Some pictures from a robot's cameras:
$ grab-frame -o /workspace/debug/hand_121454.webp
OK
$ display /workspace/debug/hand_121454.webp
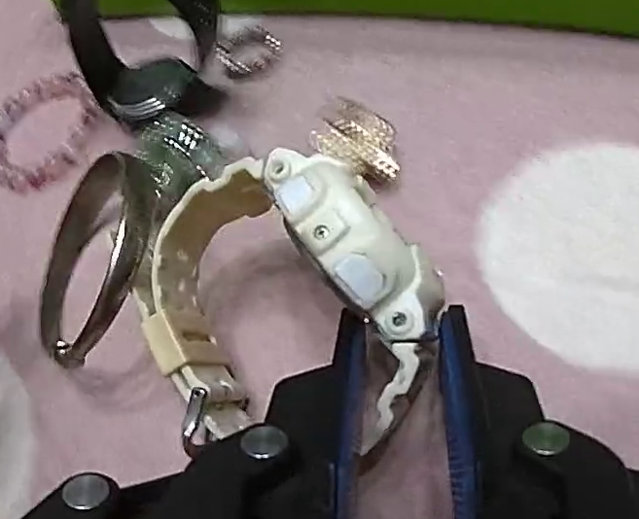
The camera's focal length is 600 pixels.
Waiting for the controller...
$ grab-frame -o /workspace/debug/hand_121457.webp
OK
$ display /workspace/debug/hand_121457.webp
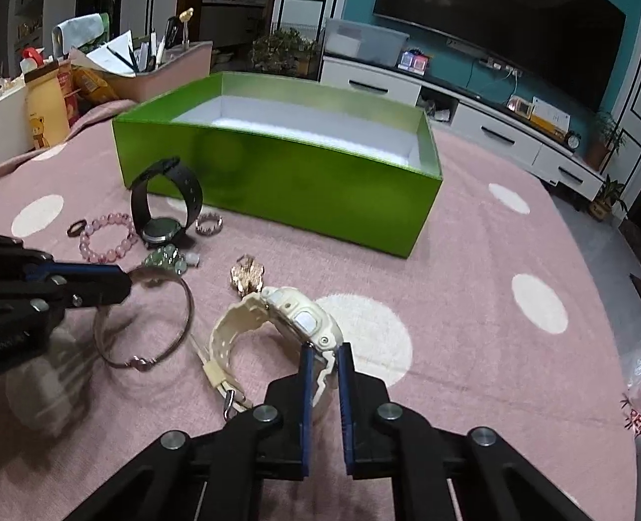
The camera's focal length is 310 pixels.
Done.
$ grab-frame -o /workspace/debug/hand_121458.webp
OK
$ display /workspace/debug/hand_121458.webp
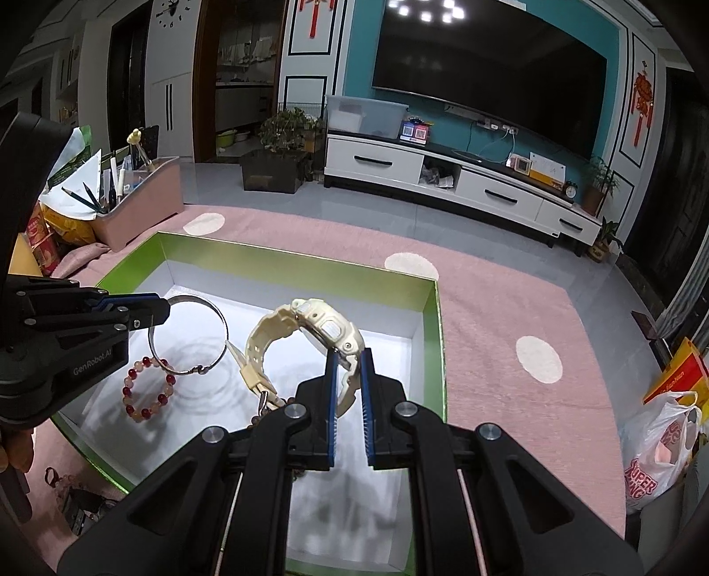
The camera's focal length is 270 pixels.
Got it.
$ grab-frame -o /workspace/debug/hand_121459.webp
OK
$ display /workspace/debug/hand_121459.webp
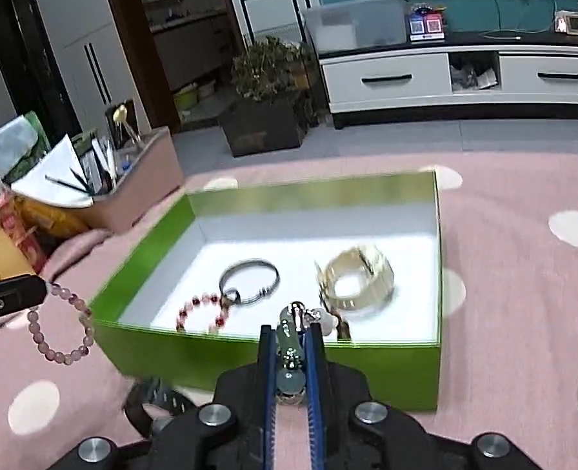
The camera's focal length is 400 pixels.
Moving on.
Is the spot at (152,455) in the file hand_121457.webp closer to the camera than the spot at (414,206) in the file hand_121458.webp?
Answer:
Yes.
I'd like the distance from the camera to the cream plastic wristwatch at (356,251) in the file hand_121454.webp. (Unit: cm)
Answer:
Around 11 centimeters.
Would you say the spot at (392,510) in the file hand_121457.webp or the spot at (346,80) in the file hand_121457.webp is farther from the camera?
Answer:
The spot at (346,80) in the file hand_121457.webp.
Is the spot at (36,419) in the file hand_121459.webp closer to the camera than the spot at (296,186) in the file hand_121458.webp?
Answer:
Yes.
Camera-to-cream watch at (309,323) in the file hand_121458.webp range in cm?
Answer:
Around 13 centimeters.
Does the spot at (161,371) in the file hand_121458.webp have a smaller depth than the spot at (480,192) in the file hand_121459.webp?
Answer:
Yes.
